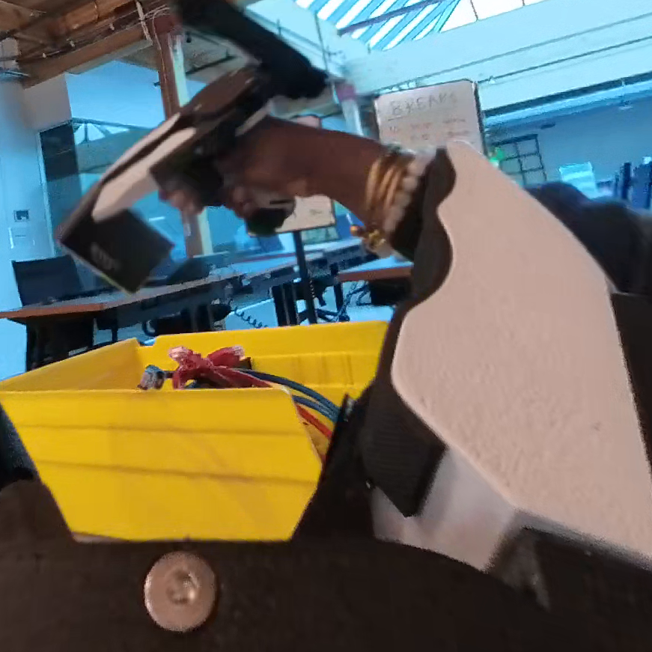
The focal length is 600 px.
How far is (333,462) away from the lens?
0.36 metres

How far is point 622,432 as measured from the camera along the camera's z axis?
0.08m

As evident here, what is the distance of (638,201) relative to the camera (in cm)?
349.2

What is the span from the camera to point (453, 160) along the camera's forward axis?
0.12 meters

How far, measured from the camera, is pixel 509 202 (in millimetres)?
108

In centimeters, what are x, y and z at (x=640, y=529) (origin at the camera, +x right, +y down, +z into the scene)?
(2.7, 1.7, 7.2)

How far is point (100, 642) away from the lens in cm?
5.1

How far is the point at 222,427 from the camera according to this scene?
37.4cm

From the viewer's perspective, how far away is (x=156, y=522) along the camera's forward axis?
41.5 centimetres

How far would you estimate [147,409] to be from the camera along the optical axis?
15.41 inches
